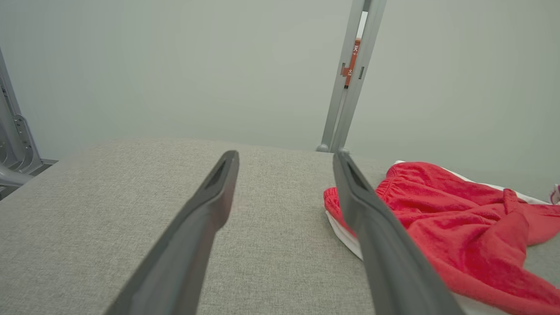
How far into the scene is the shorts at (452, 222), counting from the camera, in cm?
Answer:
It's about 26.8 cm away.
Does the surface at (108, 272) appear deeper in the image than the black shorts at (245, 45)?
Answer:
I can't find the black shorts in this picture.
